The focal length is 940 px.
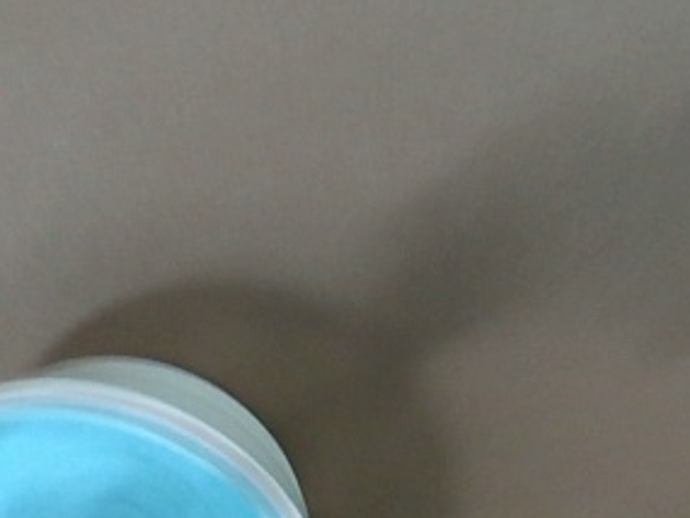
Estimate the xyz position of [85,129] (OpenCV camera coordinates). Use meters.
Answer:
(-0.063, -0.032, 0.228)

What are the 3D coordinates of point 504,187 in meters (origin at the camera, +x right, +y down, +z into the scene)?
(0.038, -0.017, 0.226)

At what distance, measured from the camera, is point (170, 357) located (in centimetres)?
23.9

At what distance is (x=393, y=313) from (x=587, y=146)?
62mm

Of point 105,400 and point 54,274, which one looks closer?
point 105,400

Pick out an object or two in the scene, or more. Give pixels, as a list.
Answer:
- pale wall [180,388]

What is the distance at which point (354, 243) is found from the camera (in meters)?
0.231

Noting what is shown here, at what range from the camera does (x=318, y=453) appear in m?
0.244

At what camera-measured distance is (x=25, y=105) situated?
22.7 centimetres

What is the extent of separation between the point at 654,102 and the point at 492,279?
0.056m

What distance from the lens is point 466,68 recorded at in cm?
22.0

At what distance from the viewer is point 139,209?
23.2 centimetres

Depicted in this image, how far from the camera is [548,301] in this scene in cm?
23.2

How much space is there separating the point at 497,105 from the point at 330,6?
0.149 ft

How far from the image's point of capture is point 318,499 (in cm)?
24.7

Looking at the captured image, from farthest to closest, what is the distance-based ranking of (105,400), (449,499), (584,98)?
(449,499) > (584,98) > (105,400)

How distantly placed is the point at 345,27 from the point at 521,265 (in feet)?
0.233
